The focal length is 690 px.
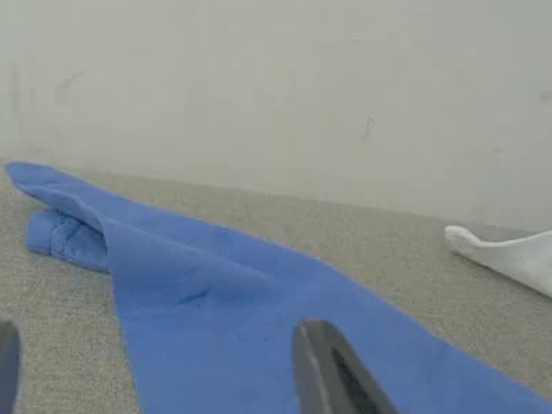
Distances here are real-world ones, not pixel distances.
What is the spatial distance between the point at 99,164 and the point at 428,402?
37.7 cm

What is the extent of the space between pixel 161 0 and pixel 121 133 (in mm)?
106

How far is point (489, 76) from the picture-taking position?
543mm

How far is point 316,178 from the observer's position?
570 millimetres

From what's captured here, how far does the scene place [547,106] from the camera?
0.563 m

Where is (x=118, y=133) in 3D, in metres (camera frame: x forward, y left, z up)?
(0.529, 0.122, 0.056)

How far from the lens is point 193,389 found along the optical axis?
221 millimetres

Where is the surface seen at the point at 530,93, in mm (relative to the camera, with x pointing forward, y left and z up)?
(555, -188, 84)

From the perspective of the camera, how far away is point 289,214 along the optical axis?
1.220 feet

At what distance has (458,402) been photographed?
22.6 centimetres

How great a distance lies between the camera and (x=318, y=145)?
556 millimetres

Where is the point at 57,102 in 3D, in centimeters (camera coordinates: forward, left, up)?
(50.9, 16.4, 7.8)

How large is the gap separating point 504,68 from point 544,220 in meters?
0.148

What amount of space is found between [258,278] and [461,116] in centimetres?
34.2

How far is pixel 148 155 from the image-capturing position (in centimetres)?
54.3

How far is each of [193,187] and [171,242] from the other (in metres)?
0.126

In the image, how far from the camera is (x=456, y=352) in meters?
0.247
